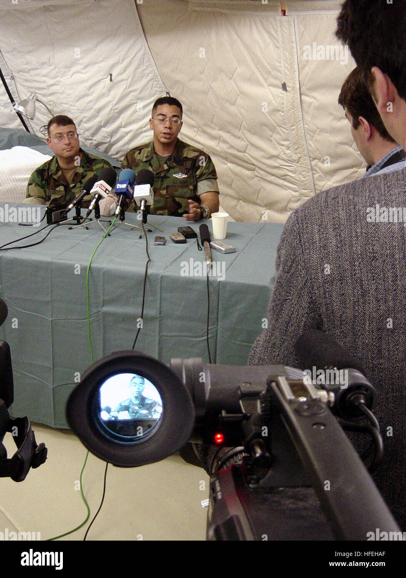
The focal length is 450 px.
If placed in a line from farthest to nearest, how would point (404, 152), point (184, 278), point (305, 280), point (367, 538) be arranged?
point (184, 278) > point (404, 152) > point (305, 280) > point (367, 538)

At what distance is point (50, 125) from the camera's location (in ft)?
8.34

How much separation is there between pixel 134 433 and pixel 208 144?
10.1ft

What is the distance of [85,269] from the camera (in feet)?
4.79

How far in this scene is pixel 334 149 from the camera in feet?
8.27

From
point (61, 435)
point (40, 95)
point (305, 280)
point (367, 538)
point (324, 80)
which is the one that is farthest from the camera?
point (40, 95)

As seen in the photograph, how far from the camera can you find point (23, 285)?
153 centimetres

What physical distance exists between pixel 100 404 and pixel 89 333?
1.20 metres

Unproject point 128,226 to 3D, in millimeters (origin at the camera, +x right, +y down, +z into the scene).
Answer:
(-310, -259, 1863)

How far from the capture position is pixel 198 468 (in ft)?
5.34

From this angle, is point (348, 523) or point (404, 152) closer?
point (348, 523)

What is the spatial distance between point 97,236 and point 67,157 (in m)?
1.07

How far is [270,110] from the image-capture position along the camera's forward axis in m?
2.71

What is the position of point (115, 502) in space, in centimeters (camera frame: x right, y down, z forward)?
(-28, 69, 145)

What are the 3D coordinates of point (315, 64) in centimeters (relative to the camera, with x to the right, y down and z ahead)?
(60, -120, 241)

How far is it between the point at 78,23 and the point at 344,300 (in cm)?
364

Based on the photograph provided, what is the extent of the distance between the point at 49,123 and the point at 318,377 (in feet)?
8.45

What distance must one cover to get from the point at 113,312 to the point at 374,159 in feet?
3.08

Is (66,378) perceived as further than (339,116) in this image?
No

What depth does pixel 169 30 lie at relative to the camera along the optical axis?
119 inches

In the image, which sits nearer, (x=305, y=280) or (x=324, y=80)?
(x=305, y=280)

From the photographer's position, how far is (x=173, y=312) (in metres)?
1.45

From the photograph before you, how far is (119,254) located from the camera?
5.03 ft
